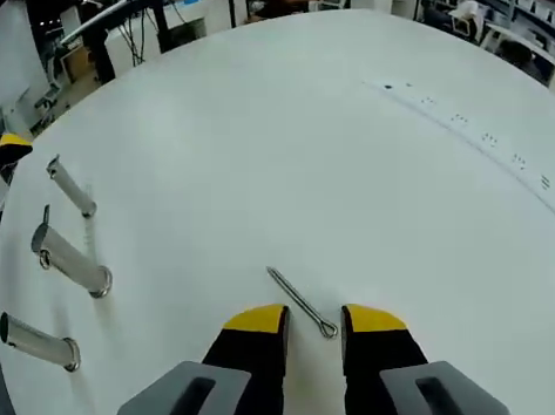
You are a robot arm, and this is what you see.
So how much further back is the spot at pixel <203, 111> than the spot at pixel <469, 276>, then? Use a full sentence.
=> Subtracting the depth of the spot at pixel <469, 276> from that of the spot at pixel <203, 111> gives 13.6 centimetres.
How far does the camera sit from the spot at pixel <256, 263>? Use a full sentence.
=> The spot at pixel <256, 263> has a depth from the camera of 14.6 centimetres.
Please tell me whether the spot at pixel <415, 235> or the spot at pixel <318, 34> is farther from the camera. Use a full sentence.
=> Of the pair the spot at pixel <415, 235> and the spot at pixel <318, 34>, the one farther out is the spot at pixel <318, 34>.
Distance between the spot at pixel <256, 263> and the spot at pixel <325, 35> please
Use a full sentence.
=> In the real scene, the spot at pixel <256, 263> and the spot at pixel <325, 35> are separated by 47.3 centimetres, point to point.
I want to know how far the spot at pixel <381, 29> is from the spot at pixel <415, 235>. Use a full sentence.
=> The segment joining the spot at pixel <381, 29> and the spot at pixel <415, 235> has a length of 57.2 centimetres.
